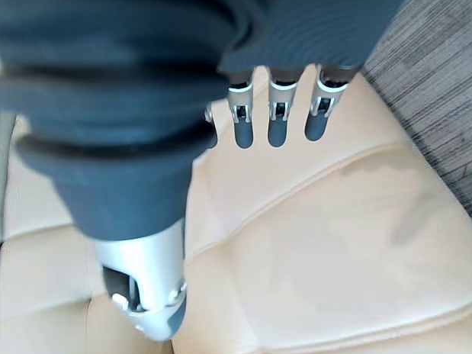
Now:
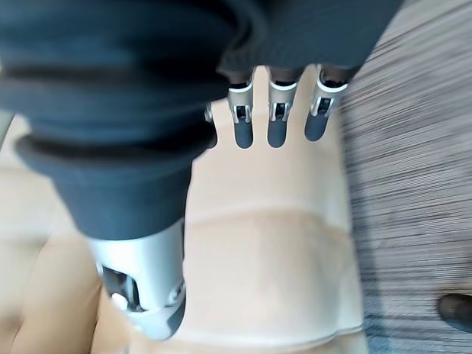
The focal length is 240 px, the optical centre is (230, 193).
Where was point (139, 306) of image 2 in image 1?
on the gripper
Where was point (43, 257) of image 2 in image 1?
[93, 315]
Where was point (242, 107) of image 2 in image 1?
on the gripper
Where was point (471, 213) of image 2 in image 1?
out of view
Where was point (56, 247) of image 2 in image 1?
[104, 299]
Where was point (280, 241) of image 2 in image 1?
[394, 191]
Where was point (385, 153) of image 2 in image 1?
[425, 76]
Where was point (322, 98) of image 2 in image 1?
on the gripper
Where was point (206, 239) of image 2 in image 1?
[287, 225]
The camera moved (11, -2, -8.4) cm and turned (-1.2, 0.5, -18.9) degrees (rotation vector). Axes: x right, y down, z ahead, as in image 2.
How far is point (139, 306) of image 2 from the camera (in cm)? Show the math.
Match in image 1: it moves with the camera, so can't triangulate
Depth ~ 8.3 cm
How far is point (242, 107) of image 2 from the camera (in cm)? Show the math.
Match in image 1: it moves with the camera, so can't triangulate
Depth ~ 15.0 cm
